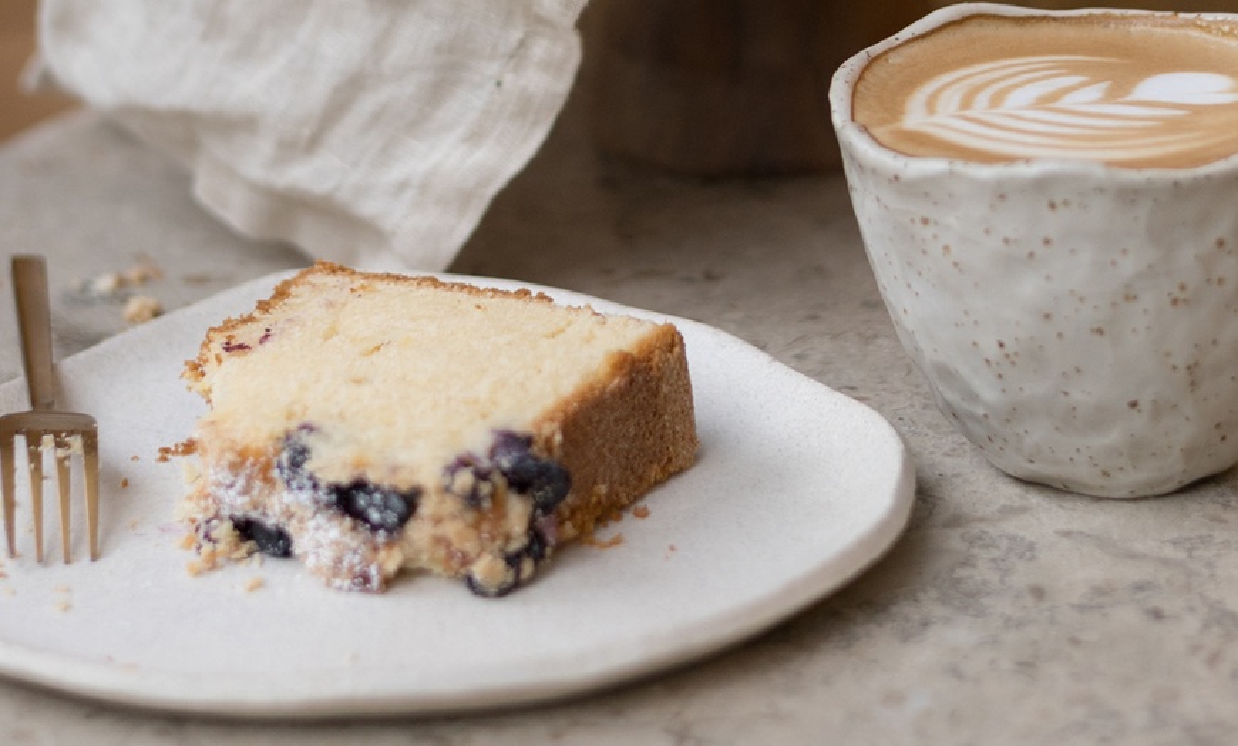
The actual distance between the fork handle at x=34, y=329 and the fork tine at x=64, y=489 is close to 71mm.
The estimate for the length of the slice of blueberry cake is 101mm.
For the fork handle, the width is 7mm.
The width of the slice of blueberry cake is 58mm.
The fork handle has a depth from the camera of 513mm.
